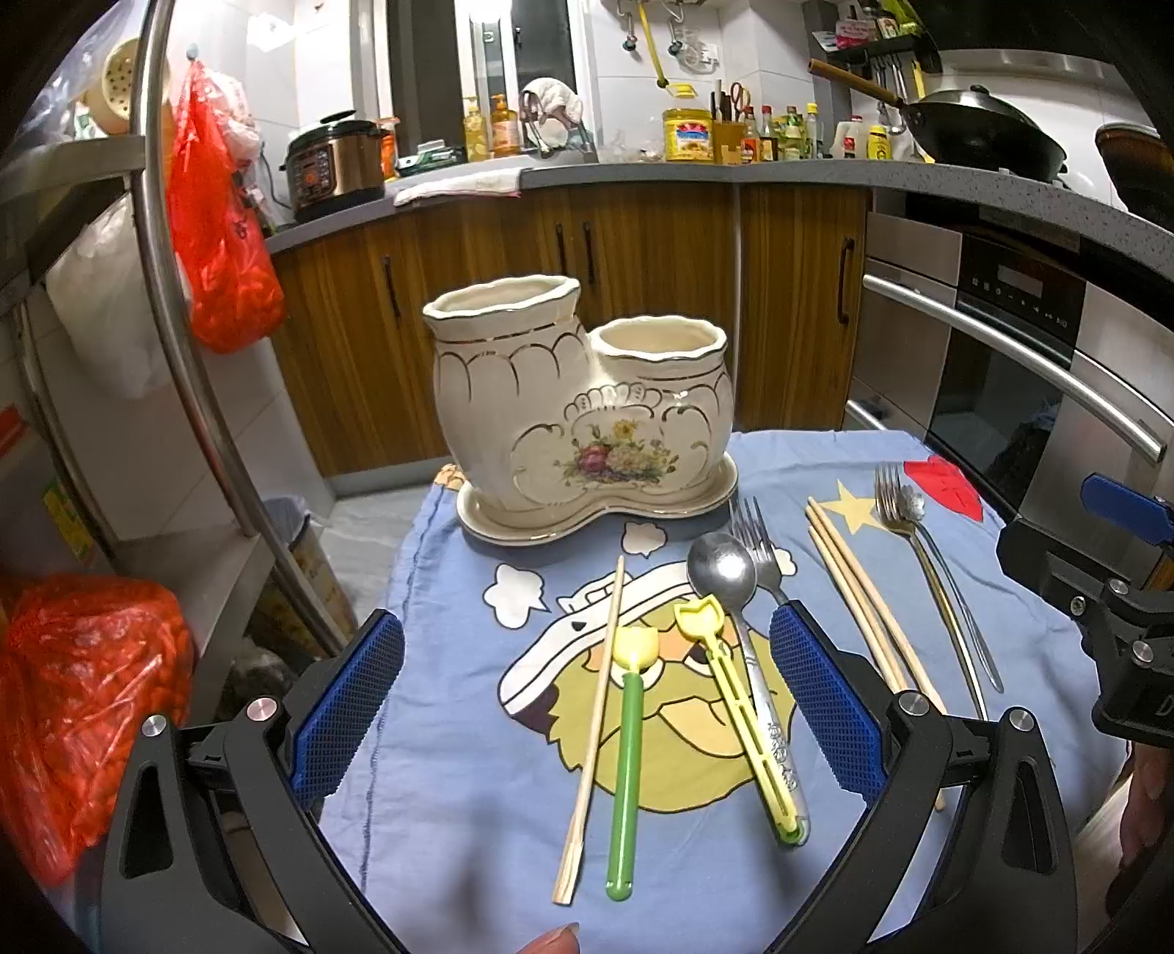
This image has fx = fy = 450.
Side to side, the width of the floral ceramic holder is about 165mm.
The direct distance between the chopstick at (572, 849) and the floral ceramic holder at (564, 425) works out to 197mm.
